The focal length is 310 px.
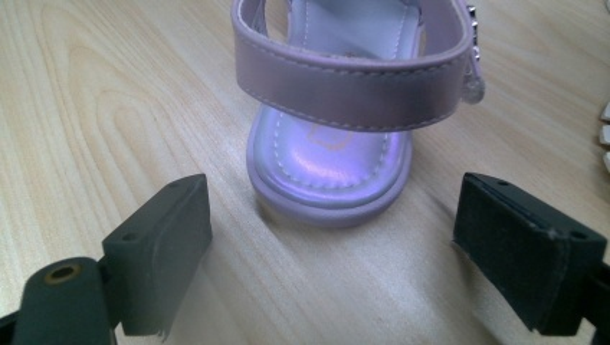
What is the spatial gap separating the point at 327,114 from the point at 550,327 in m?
0.06

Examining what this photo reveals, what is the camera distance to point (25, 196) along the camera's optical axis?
110 mm

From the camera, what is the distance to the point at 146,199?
0.11 metres

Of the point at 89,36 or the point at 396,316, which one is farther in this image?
the point at 89,36

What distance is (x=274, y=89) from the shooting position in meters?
0.07

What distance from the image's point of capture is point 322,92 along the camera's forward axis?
6.6 cm

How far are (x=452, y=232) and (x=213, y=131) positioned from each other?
95 mm

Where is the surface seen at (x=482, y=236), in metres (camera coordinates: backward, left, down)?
(-0.078, -0.045, 0.016)

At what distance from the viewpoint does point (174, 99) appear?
0.436ft

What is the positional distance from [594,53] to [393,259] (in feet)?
0.46

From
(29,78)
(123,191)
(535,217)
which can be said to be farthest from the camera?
(29,78)

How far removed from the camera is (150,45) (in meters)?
0.15

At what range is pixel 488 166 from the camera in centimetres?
11.5

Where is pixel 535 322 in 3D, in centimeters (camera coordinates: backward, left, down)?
(-6.4, -4.8, 3.1)

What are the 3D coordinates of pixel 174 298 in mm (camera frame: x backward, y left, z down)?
(-70, 29, 28)

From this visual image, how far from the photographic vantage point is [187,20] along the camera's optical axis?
15.8 cm

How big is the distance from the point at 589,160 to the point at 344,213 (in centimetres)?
9.8

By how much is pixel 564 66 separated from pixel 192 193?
16.5 cm

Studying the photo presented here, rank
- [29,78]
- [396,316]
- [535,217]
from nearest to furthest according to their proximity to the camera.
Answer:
1. [535,217]
2. [396,316]
3. [29,78]

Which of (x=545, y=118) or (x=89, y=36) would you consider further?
(x=89, y=36)

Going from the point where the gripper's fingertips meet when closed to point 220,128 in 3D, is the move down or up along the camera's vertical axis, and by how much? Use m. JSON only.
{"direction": "up", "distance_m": 0.026}

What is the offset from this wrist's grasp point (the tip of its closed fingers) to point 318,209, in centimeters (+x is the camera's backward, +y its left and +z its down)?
(1.8, 0.5, 0.3)

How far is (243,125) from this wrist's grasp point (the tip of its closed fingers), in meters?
0.04

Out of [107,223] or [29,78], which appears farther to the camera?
[29,78]

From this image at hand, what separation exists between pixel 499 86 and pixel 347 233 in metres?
0.10

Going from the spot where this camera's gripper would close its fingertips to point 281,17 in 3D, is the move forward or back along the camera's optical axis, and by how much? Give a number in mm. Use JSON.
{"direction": "forward", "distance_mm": 46}

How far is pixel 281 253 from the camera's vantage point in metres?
0.10
